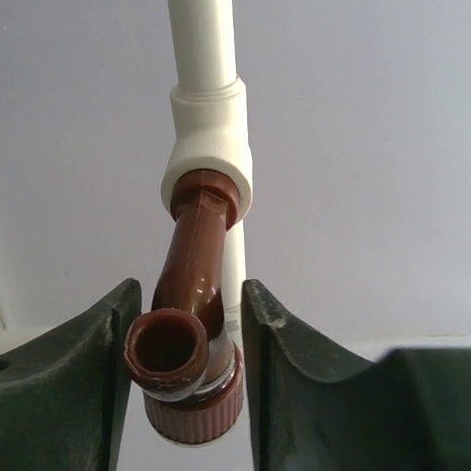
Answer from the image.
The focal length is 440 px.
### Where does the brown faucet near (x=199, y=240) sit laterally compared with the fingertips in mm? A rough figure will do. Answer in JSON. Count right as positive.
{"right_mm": 4}

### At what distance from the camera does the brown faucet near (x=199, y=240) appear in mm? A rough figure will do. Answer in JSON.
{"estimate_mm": 144}

